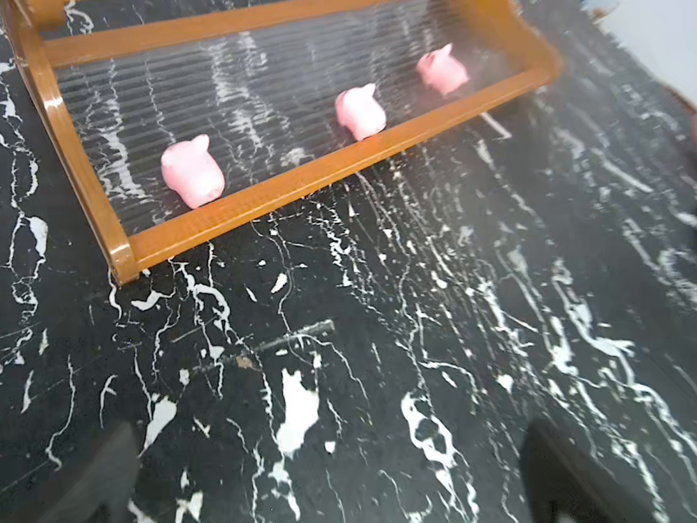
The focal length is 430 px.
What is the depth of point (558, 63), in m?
0.479
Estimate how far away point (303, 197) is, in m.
0.329
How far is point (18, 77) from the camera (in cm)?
31.4
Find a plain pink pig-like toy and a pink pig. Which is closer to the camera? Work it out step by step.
Plain pink pig-like toy: pixel (440, 69), depth ~ 40.9 cm
Pink pig: pixel (193, 175), depth ~ 26.5 cm
Comparison: 26.5 < 40.9
Answer: pink pig
